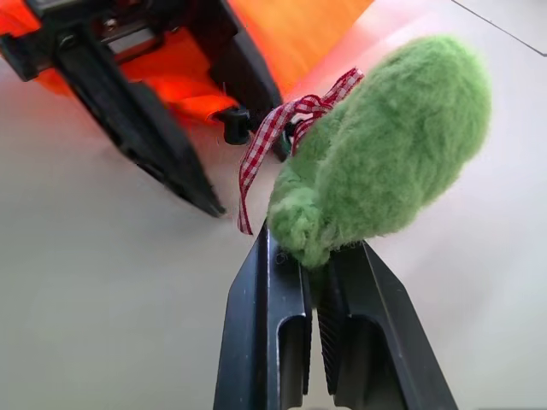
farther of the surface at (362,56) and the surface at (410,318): surface at (362,56)
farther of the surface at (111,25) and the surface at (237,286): surface at (111,25)
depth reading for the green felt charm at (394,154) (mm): 57
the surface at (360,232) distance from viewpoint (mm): 61
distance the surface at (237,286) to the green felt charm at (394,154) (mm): 38
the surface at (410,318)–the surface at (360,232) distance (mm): 18
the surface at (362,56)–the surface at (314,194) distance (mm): 162
